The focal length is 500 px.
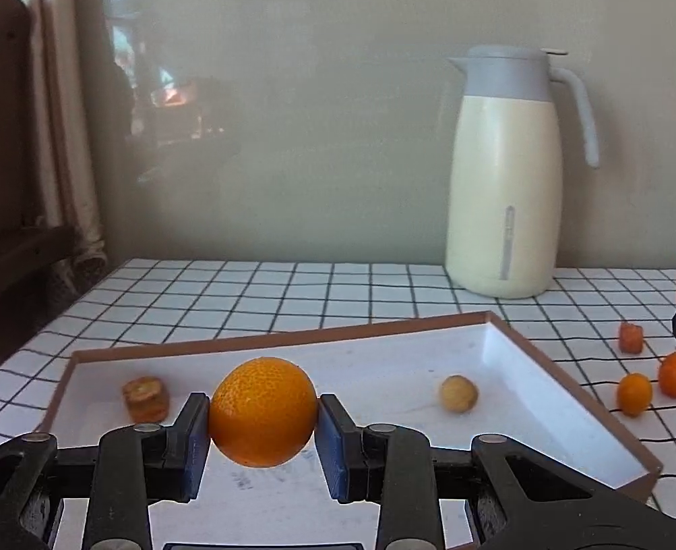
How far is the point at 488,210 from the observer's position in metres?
0.528

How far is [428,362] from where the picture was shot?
411 millimetres

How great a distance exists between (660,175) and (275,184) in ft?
1.876

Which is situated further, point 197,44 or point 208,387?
point 197,44

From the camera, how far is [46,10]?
55.3cm

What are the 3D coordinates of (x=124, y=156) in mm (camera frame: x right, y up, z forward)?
(-308, 176, 678)

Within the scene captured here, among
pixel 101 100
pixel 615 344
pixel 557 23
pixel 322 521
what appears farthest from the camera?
pixel 101 100

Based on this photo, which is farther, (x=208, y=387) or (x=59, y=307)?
(x=59, y=307)

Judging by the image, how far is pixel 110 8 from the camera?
60.3 centimetres

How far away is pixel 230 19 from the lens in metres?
0.608

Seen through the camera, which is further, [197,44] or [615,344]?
[197,44]

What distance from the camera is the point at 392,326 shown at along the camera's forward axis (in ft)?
1.310

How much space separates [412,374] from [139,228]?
1.629 ft

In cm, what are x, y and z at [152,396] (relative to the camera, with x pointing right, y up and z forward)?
(-12.8, -8.5, 33.0)

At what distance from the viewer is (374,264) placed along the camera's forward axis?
2.174 feet

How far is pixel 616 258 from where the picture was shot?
67.6 cm

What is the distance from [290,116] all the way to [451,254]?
27.7 cm

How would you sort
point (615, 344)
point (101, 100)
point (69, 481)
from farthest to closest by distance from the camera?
point (101, 100) > point (615, 344) > point (69, 481)

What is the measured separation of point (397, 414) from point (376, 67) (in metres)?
0.455

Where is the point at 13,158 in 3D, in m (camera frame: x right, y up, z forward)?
(-0.425, 0.159, 0.560)

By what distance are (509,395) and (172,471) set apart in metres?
0.335

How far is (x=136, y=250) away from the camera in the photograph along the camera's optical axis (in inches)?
28.51

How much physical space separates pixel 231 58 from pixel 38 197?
13.41 inches
